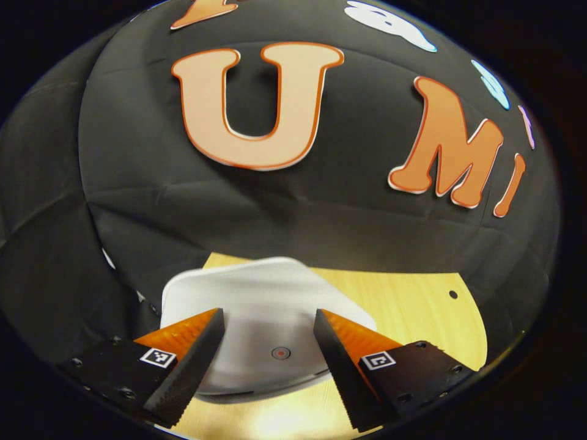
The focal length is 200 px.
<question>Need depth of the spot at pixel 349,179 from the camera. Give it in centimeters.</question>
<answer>From the lens, the spot at pixel 349,179 is about 39.7 centimeters away.</answer>
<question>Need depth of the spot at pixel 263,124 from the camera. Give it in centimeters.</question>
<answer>From the lens, the spot at pixel 263,124 is about 32.3 centimeters away.</answer>
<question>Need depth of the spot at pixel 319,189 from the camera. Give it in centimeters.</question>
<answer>From the lens, the spot at pixel 319,189 is about 42.1 centimeters away.</answer>
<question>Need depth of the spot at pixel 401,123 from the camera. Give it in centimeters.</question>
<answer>From the lens, the spot at pixel 401,123 is about 29.7 centimeters away.</answer>
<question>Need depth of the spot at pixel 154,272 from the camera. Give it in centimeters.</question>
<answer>From the lens, the spot at pixel 154,272 is about 57.7 centimeters away.</answer>
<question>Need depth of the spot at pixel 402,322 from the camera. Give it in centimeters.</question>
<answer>From the lens, the spot at pixel 402,322 is about 48.1 centimeters away.</answer>
